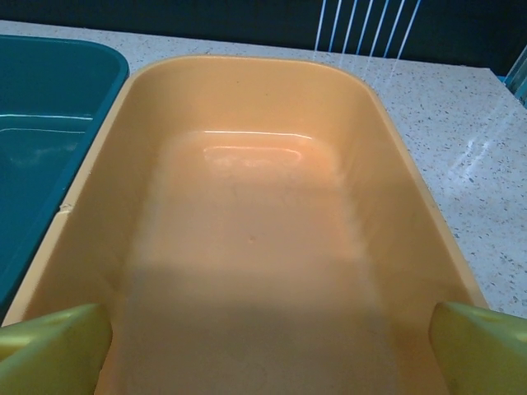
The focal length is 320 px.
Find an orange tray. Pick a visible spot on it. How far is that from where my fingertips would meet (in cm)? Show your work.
Where the fingertips would meet: at (269, 320), depth ≈ 9.3 cm
Orange tray: at (247, 62), depth ≈ 23.6 cm
Forward = object depth − fingertip depth = 23.6 − 9.3 = 14.3 cm
Right of the fingertips ≈ -1.4 cm
Down from the fingertips ≈ -13.6 cm
Straight-line distance = √(forward² + right² + down²) = √(14.3² + (-1.4)² + (-13.6)²) = 19.8 cm
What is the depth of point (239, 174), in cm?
24.2
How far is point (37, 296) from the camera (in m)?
0.108
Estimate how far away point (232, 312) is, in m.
0.170
